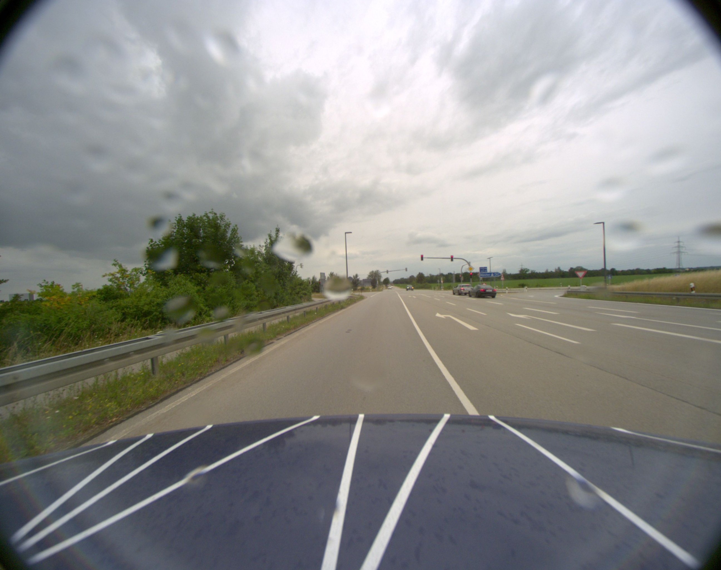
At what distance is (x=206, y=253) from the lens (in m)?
14.6

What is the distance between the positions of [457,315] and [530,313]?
3746 mm

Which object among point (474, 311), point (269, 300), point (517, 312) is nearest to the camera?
point (517, 312)

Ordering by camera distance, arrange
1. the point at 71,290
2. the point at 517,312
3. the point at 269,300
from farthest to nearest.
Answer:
the point at 269,300, the point at 517,312, the point at 71,290

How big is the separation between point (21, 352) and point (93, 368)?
5.42 meters

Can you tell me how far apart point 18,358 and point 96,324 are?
1606mm

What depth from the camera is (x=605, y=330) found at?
8308 mm

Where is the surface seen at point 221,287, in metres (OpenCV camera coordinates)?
(-7.05, -0.04, 12.67)

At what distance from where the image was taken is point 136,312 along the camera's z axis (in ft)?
28.9

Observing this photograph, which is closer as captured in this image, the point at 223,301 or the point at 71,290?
the point at 71,290

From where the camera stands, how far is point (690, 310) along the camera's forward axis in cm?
1347

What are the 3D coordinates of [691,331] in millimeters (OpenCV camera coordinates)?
(10228, 1361, 7859)

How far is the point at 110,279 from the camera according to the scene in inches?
361

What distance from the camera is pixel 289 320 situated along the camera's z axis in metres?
10.3

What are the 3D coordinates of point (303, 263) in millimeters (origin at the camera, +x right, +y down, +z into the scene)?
(-11991, -5003, 51620)

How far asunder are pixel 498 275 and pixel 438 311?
1245 inches

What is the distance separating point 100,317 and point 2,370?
2.80 m

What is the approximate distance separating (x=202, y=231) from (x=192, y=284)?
2988mm

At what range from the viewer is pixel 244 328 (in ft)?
22.0

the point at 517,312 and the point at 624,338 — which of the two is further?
the point at 517,312

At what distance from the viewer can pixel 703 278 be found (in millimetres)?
19484

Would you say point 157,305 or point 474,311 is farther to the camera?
point 474,311

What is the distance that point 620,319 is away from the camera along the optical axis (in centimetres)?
1042
